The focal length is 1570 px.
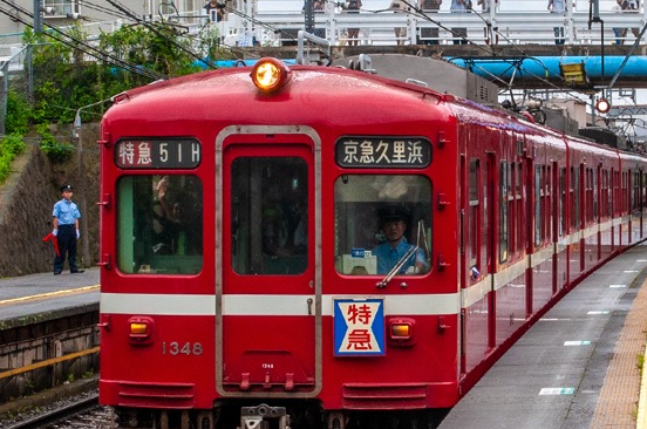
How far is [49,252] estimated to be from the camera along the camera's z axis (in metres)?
31.4

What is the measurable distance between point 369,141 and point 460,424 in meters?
1.82

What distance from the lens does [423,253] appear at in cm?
978

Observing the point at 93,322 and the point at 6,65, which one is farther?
the point at 6,65

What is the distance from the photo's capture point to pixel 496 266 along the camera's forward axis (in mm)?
12300

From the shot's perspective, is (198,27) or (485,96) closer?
(485,96)

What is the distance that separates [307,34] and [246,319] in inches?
358

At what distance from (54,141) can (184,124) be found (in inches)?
883

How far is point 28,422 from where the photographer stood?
1586cm

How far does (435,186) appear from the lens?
32.1 feet

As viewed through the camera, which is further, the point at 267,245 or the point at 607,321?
the point at 607,321

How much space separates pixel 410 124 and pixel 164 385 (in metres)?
2.22

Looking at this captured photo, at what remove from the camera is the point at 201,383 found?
978 cm

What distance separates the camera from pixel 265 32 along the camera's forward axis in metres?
43.2

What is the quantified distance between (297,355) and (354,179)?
1138mm

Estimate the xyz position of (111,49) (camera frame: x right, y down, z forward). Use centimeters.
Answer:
(-443, -345, 3283)

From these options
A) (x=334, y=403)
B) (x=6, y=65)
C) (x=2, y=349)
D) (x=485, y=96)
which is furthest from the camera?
(x=6, y=65)

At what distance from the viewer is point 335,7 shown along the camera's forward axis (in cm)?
4166

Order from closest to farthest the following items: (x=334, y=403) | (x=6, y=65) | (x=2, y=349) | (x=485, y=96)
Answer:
(x=334, y=403), (x=485, y=96), (x=2, y=349), (x=6, y=65)

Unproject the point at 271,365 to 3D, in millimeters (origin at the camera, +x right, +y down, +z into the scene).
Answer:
(-320, 922, 9719)

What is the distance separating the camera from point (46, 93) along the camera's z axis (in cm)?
3326

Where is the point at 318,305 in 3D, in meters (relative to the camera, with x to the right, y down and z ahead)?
(-0.03, 0.55, 9.66)

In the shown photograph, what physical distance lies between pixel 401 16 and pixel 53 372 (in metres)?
21.8
